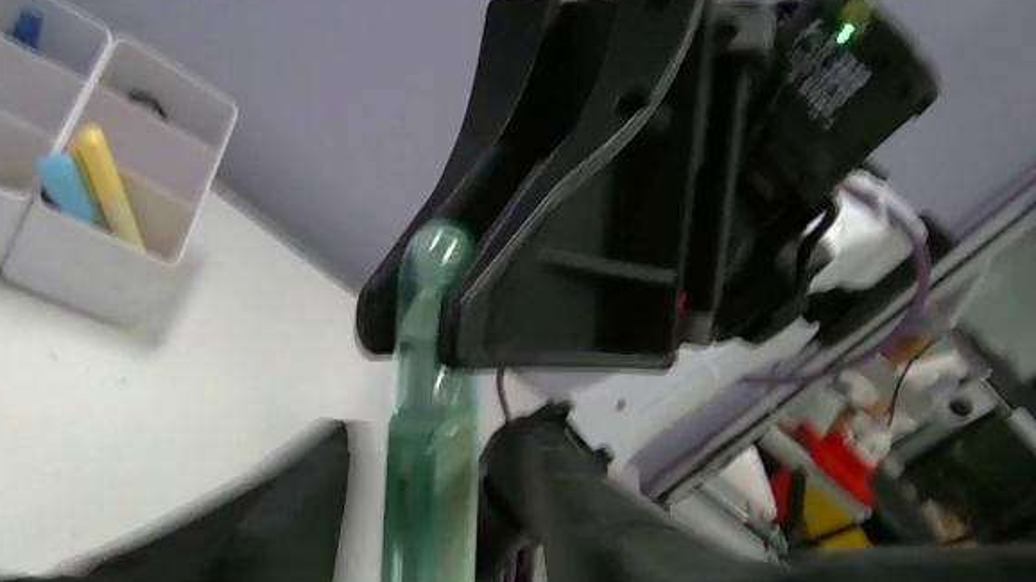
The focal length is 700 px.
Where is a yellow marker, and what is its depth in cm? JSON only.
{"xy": [90, 145], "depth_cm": 42.7}
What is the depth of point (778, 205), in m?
0.265
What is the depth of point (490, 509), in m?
0.529
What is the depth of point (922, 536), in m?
1.560
